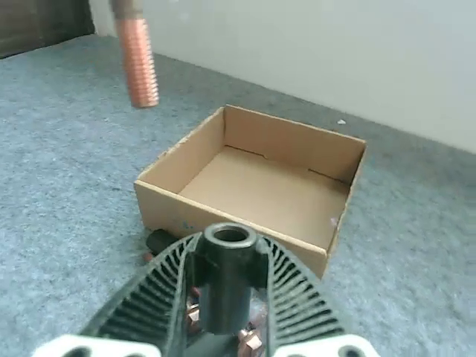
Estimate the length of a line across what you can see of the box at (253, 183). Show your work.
True size ≈ 17.8 cm
Edge pixels: (158, 157), (345, 209)
Apparent size = sqrt((345 - 158)^2 + (209 - 157)^2) = 194 px
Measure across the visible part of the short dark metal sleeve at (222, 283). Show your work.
True size ≈ 3.9 cm
Edge pixels: (217, 334), (229, 223)
Apparent size = sqrt((229 - 217)^2 + (334 - 223)^2) = 112 px
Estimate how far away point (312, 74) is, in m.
0.470
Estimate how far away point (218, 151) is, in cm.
37.4
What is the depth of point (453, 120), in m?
0.399
